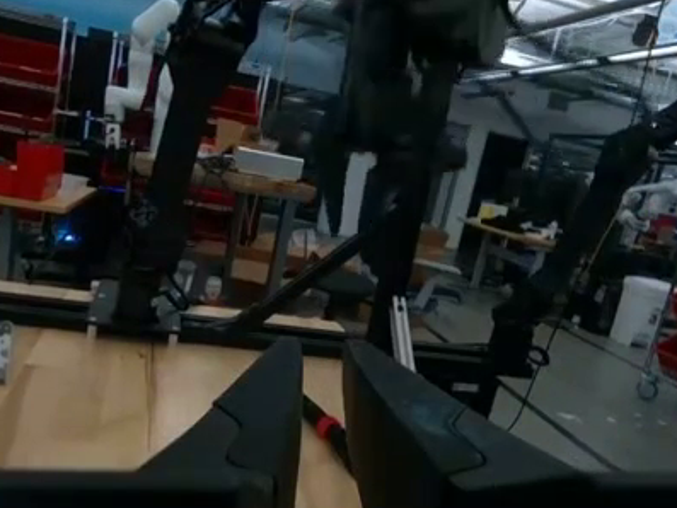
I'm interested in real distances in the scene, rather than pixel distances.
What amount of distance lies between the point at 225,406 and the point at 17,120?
185.87 inches

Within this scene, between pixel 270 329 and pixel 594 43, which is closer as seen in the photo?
pixel 270 329

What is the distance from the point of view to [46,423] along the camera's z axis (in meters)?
0.482

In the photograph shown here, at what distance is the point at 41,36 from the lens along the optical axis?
4266 millimetres

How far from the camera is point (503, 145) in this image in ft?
18.247

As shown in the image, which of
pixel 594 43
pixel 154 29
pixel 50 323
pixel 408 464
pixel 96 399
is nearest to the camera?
pixel 408 464

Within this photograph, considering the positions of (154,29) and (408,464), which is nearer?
(408,464)

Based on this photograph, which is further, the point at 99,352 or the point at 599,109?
the point at 599,109

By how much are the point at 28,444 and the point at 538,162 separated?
5.595 metres

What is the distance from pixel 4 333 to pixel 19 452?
252 millimetres

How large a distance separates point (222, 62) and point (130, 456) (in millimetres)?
443

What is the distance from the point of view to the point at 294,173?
267.8 cm

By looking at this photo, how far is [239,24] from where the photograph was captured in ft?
2.045

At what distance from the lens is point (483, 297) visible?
4.858m

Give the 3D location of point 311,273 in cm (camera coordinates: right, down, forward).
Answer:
(-4.6, 3.2, 87.7)

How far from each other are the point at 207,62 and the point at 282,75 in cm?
470.5

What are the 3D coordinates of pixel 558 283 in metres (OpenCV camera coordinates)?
(0.334, 0.047, 0.885)

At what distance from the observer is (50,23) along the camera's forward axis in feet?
14.077

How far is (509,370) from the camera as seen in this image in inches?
35.73

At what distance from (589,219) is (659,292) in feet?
13.931

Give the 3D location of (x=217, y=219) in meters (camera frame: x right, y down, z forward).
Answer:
(-0.755, -0.215, 3.369)

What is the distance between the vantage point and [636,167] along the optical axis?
89.3cm

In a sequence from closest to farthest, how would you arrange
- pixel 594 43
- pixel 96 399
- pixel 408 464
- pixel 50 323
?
1. pixel 408 464
2. pixel 96 399
3. pixel 50 323
4. pixel 594 43
